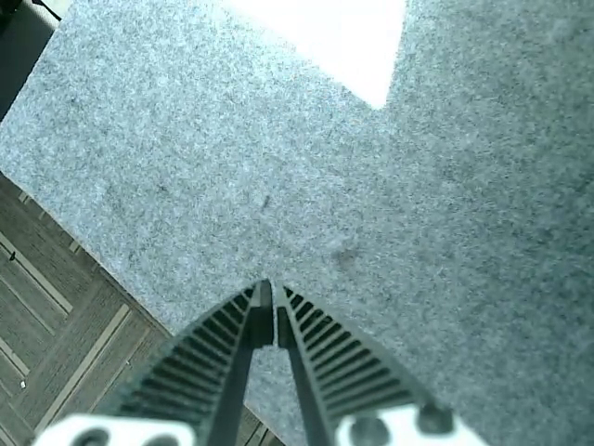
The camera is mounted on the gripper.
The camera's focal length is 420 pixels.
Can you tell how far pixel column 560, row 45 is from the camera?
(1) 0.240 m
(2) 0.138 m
(1)
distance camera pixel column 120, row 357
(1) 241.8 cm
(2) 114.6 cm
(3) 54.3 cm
(2)
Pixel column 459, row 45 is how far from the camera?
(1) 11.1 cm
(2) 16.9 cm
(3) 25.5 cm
(3)
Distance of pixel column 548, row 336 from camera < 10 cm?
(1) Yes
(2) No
(2)
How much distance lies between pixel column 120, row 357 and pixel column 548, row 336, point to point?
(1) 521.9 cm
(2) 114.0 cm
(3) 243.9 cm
(2)
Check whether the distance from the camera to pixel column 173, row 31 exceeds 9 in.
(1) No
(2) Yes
(2)
